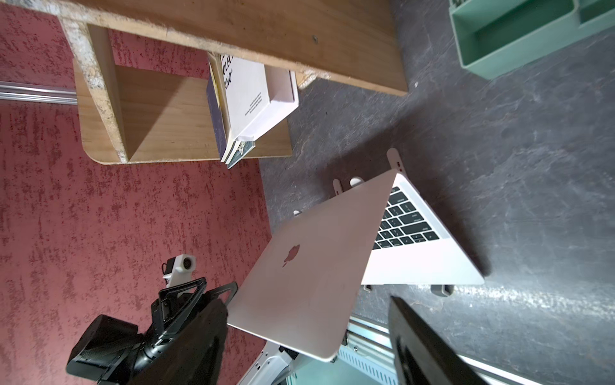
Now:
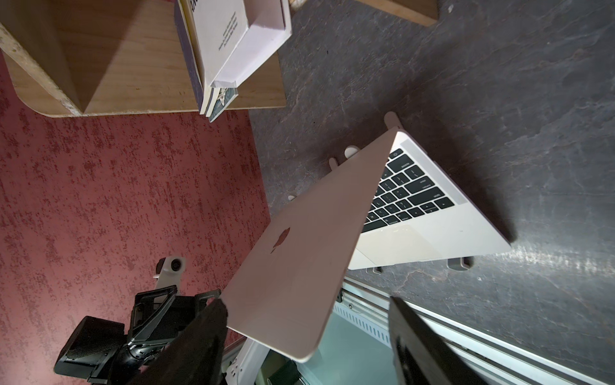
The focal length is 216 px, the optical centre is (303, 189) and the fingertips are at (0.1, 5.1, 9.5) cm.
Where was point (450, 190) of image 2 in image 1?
[435, 225]
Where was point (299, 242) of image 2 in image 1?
[310, 259]
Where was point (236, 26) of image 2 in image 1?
[260, 101]
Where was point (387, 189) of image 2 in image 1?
[384, 217]
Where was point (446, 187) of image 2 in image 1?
[432, 222]
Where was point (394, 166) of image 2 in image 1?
[391, 200]
